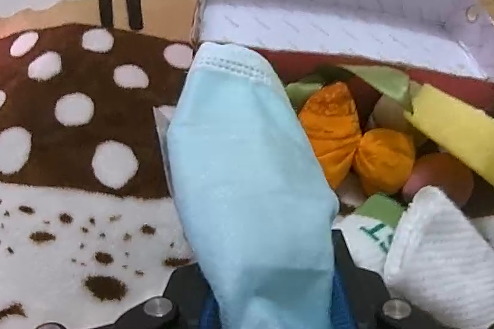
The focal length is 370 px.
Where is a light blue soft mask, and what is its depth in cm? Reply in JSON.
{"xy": [245, 202], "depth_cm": 9.4}
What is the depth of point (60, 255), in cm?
14.0
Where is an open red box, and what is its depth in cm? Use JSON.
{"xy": [348, 14], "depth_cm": 35.1}
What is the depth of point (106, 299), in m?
0.133
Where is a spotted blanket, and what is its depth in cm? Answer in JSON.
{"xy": [17, 202], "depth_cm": 15.2}
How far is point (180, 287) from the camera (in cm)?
8.7
